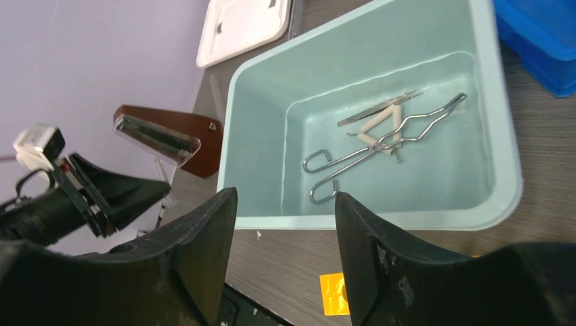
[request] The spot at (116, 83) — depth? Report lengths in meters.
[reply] 0.661 meters.
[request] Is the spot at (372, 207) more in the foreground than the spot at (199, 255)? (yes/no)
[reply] No.
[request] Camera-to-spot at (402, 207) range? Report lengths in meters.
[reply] 0.354 meters.
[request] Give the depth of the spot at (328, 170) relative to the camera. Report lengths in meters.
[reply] 0.432 meters.
